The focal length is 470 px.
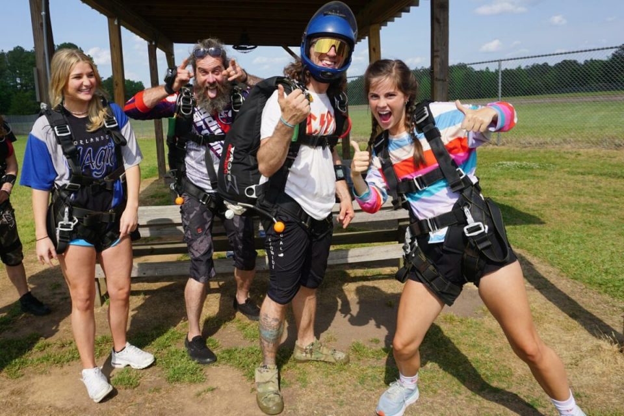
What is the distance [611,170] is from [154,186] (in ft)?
36.1

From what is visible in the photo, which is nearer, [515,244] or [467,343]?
[467,343]

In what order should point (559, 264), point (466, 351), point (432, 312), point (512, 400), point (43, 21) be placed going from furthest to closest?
point (559, 264) > point (43, 21) > point (466, 351) > point (512, 400) > point (432, 312)

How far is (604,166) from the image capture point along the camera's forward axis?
38.1 ft

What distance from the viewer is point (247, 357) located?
383 cm

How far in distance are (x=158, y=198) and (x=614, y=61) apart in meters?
13.3

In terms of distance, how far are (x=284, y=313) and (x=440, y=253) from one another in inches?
44.9

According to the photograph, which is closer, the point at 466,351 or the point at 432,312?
the point at 432,312

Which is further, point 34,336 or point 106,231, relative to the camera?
point 34,336

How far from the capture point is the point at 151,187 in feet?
38.3

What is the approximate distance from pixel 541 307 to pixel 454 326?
95cm

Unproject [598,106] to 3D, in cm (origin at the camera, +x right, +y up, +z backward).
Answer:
(1045, 369, -1708)

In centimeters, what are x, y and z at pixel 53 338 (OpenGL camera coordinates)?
(-235, -119, -425)

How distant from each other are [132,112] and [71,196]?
0.87m

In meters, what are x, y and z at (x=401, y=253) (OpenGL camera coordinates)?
(1.01, -0.52, -5.27)

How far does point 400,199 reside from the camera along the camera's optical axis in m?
2.76

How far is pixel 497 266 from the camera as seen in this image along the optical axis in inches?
97.4

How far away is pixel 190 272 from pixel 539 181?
8870 millimetres

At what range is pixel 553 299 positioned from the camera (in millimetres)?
4695

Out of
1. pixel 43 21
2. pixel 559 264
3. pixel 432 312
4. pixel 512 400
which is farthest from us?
pixel 559 264

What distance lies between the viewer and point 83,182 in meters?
3.08

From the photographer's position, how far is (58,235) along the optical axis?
3.00 m

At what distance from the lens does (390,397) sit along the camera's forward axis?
9.78 ft
